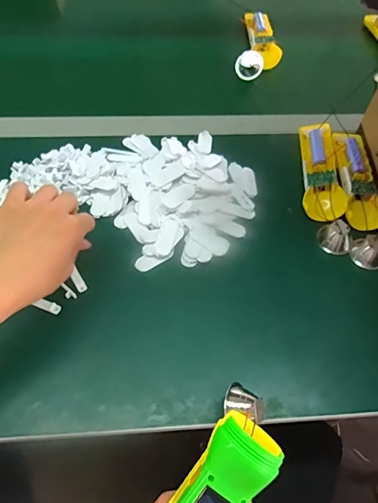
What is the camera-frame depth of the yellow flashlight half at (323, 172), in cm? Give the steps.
Edge pixels: (321, 124), (325, 222)
True size across the line of sight ~ 13.3 cm
Size in pixels = sqrt((325 - 321)**2 + (222 - 124)**2) = 98 px
Focal length ~ 390 px
Depth = focal length * true size / size in pixels = 390 * 13.3 / 98 = 52.9 cm
